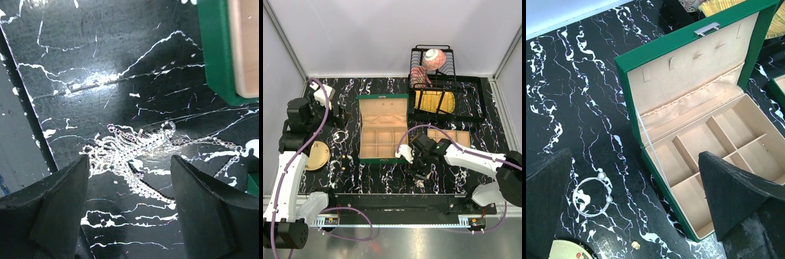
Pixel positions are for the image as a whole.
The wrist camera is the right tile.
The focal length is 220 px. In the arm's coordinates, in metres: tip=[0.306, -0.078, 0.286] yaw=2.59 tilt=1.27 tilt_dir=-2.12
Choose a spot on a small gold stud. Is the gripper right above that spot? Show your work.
Small gold stud: pixel (636, 245)
Going straight down, the gripper lands at: (637, 196)
Gap right in the image ≈ -0.002 m
Gap up in the image ≈ -0.081 m
Image right, in the arm's axes = (cos(yaw), sin(yaw)) = (cos(2.59), sin(2.59)) = (-0.852, 0.524)
Image up, in the arm's axes = (-sin(yaw), cos(yaw)) = (-0.524, -0.852)
Move = gap right * image right + gap up * image up = -0.002 * (-0.852, 0.524) + (-0.081) * (-0.524, -0.852) = (0.044, 0.068) m
Goal = tip + move = (0.306, -0.078) + (0.044, 0.068) = (0.350, -0.010) m
Distance to move = sqrt(0.044^2 + 0.068^2) = 0.081 m
Lined up (within 0.02 m)? 0.081 >= 0.02, so no
